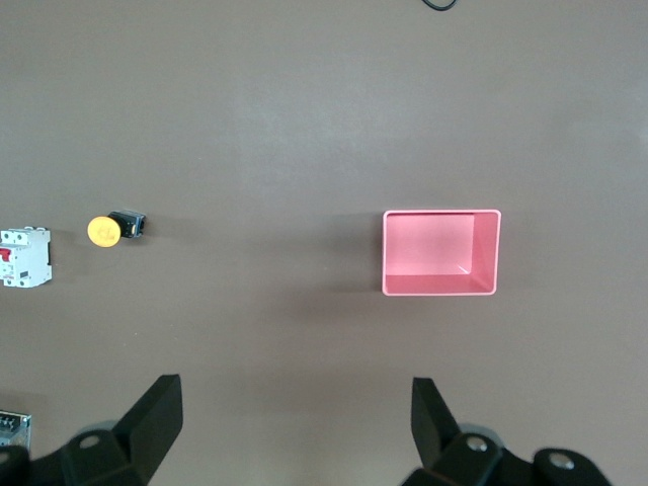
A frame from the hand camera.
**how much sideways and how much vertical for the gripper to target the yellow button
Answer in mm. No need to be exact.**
260 mm to the left, 38 mm up

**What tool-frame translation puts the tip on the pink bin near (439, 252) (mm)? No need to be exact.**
175 mm to the right, 3 mm up, 392 mm forward

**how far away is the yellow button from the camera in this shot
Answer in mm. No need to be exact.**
roughly 481 mm

